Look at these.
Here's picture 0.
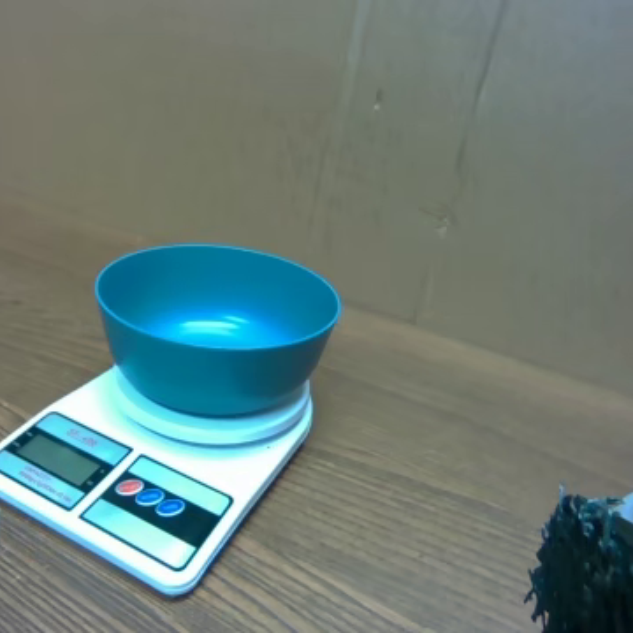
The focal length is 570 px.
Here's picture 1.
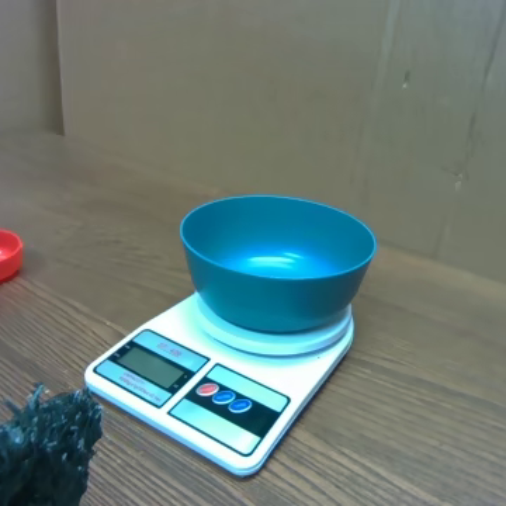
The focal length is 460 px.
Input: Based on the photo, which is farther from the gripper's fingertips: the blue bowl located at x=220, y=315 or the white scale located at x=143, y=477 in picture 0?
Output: blue bowl
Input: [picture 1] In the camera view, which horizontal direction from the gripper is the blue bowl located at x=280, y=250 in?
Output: left
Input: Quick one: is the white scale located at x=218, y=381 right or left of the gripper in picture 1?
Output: left
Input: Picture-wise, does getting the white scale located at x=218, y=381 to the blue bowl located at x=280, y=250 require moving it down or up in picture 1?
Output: up
